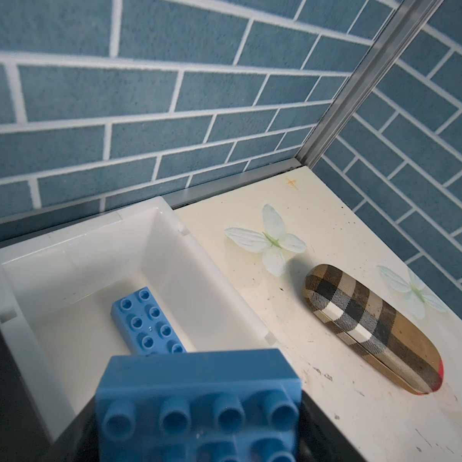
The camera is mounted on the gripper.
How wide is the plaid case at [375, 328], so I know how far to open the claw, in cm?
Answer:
About 6.1 centimeters.
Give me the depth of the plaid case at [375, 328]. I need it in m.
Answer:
Roughly 0.262 meters.
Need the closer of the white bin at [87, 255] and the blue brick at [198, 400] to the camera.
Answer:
Should be the blue brick.
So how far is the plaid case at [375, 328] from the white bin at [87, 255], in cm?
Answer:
27.8 centimeters or so.
